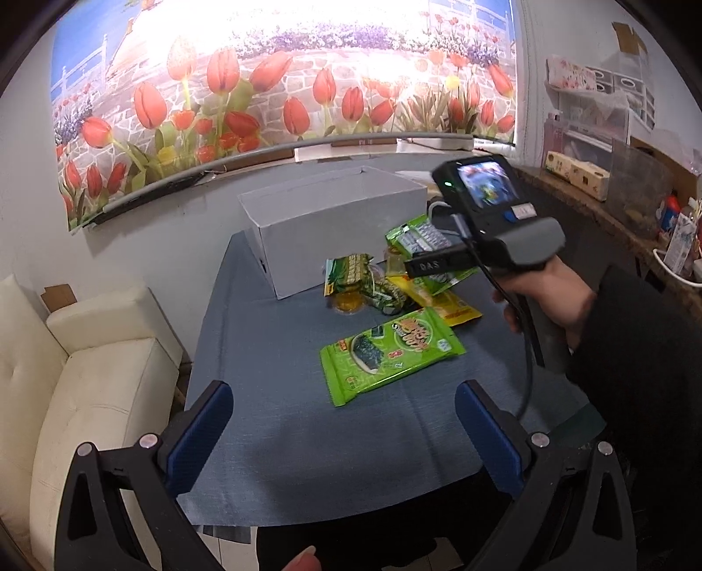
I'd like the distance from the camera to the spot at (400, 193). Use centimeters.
39.3 cm
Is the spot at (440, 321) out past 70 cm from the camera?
no
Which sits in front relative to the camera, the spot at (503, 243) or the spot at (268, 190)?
the spot at (503, 243)
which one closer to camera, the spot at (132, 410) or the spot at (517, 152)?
the spot at (132, 410)
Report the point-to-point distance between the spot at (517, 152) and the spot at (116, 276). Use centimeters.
144.0 cm
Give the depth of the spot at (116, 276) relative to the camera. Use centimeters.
66.2 cm
